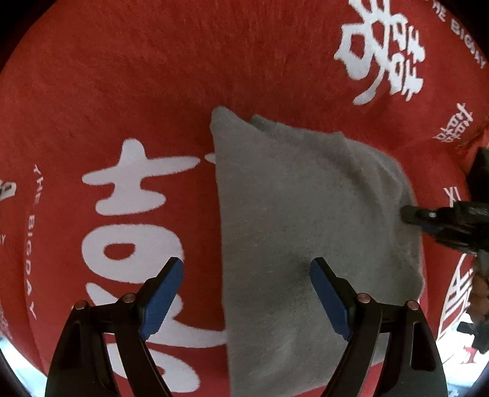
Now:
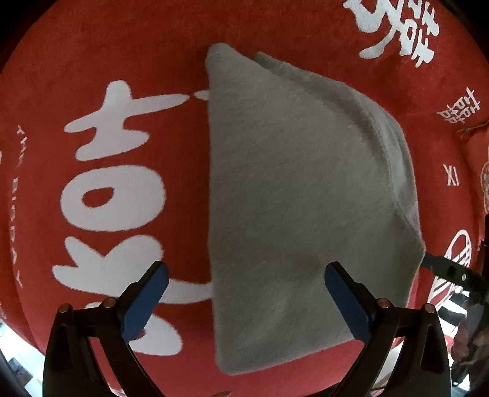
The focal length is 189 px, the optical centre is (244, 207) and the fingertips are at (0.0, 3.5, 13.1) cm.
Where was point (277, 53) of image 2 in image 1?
[278, 111]
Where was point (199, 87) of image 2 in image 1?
[208, 151]
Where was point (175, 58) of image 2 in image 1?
[185, 121]
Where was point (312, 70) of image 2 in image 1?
[307, 127]
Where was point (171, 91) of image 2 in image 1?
[183, 154]
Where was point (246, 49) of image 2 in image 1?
[249, 111]
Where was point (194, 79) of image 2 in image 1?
[203, 142]
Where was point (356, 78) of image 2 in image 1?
[351, 125]
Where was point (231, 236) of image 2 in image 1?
[241, 284]
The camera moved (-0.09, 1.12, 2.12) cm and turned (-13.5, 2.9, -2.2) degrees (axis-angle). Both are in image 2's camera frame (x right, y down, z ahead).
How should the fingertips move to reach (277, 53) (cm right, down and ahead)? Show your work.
Same point in image 1: (278, 111)
Lens distortion: too large to triangulate
Depth by eye ≈ 15.6 cm
Right of the camera ≈ 3.6 cm
Down from the camera ≈ -17.2 cm
Offset = (right, down, depth) - fingertips = (3.6, -17.2, 15.6) - (0.0, 3.5, 13.1) = (3.6, -20.7, 2.5) cm
Between the fingers? no
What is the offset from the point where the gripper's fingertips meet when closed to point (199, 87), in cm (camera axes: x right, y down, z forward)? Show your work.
Same point in image 1: (208, 151)
Lens distortion: too large to triangulate
Depth by eye ≈ 15.0 cm
Right of the camera ≈ -4.3 cm
Down from the camera ≈ -11.4 cm
Offset = (right, down, depth) - fingertips = (-4.3, -11.4, 15.0) - (0.0, 3.5, 13.1) = (-4.3, -14.9, 1.9) cm
Between the fingers? no
